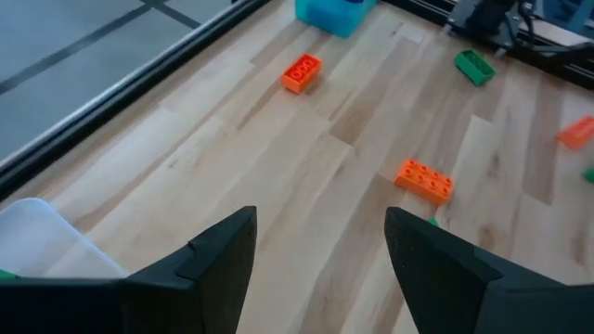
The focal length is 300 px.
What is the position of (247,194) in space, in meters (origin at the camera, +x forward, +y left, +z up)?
(0.345, 0.059, -0.028)

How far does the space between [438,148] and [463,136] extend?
0.052 meters

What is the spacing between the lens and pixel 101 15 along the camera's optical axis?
181.8 centimetres

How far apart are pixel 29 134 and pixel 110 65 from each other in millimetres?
527

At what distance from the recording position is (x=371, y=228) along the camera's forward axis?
342 millimetres

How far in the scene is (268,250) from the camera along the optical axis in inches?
12.39

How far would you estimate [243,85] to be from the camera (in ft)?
1.418

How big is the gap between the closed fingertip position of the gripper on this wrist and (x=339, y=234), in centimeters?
23.3

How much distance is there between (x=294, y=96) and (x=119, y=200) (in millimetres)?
258

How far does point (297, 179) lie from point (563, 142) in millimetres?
415

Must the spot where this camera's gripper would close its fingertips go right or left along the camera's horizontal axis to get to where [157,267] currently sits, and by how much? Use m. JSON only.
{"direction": "left", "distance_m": 0.040}

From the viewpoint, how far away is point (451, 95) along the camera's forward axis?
1.565ft

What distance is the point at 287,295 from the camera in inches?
11.59

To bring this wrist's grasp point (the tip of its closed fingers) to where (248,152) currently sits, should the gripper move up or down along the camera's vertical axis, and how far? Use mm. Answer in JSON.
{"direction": "up", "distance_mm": 40}

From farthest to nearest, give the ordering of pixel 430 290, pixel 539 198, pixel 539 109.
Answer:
pixel 539 109 → pixel 539 198 → pixel 430 290

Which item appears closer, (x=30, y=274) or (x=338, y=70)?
(x=30, y=274)

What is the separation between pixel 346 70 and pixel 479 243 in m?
0.306

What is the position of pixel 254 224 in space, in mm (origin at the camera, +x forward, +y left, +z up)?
(101, 15, -18)

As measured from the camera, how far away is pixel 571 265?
1.136ft

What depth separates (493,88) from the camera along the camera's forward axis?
498mm

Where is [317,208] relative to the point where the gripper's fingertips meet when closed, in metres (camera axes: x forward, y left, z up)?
(0.237, -0.012, -0.025)

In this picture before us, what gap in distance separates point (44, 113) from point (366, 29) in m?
1.604

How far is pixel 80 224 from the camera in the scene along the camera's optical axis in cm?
30.4

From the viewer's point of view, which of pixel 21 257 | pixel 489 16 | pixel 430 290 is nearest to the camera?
pixel 430 290

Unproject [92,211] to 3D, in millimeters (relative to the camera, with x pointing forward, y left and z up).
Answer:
(312, 217, -44)

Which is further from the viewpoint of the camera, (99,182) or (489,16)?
(489,16)

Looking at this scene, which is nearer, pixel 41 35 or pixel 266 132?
pixel 266 132
